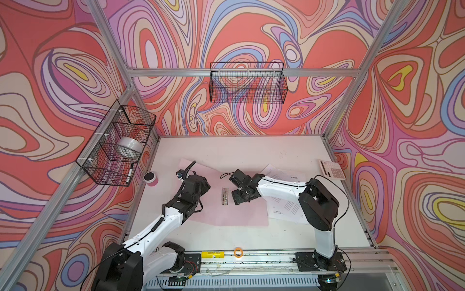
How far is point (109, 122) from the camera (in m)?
0.756
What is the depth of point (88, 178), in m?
0.680
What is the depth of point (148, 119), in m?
0.892
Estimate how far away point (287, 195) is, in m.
0.565
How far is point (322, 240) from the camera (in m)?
0.592
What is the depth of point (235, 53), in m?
0.885
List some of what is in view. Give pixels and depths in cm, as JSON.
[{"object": "pink tape roll", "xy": [149, 177], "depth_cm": 95.7}, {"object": "white tape roll", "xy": [129, 143], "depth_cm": 73.4}, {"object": "orange ring", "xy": [239, 249], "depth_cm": 77.5}]
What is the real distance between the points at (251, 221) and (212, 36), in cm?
89.3
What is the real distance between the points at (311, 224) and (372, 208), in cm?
54.9
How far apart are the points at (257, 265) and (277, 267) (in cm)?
8.2
